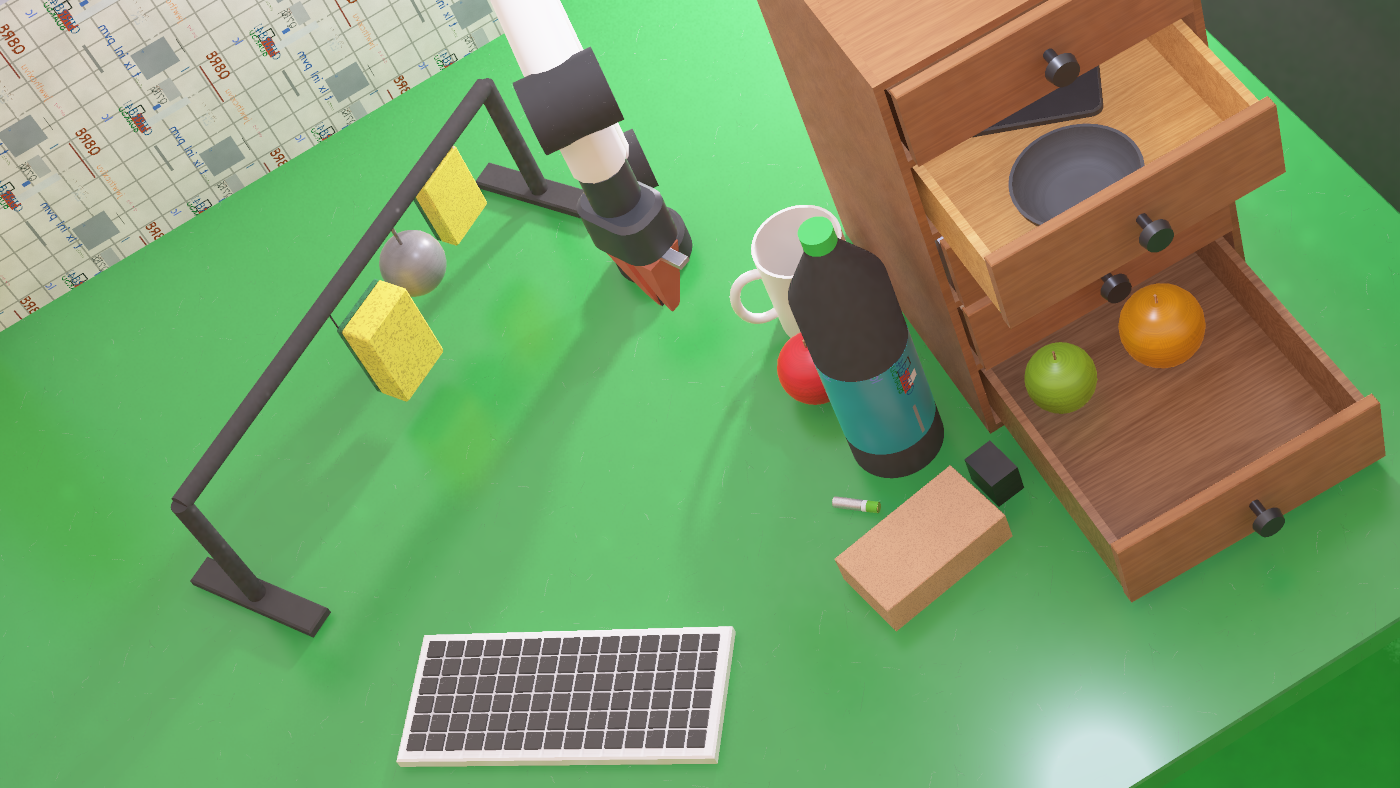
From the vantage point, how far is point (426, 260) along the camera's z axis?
2.319 m

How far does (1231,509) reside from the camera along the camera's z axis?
1973mm

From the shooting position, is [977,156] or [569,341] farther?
[569,341]

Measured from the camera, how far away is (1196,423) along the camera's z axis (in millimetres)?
2090

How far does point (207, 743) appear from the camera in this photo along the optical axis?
2214 mm

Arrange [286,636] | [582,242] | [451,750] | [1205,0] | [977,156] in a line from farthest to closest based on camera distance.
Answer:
1. [1205,0]
2. [582,242]
3. [286,636]
4. [451,750]
5. [977,156]

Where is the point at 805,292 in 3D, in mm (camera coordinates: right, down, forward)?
(88, -85, 1980)

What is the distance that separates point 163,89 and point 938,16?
1020 mm

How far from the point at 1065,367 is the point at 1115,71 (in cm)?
27.3

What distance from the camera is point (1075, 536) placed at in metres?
2.073

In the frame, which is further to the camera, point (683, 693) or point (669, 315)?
point (669, 315)

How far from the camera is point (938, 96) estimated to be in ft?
5.944

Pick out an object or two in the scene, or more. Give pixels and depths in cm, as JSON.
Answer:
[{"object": "block", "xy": [994, 473], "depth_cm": 209.3}]

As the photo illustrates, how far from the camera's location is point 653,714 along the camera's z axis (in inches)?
81.58

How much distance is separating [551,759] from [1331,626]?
2.225 feet

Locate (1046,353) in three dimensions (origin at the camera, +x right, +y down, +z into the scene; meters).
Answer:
(0.309, -0.036, 2.108)

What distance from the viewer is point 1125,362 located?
2149 mm

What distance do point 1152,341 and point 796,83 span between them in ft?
1.290
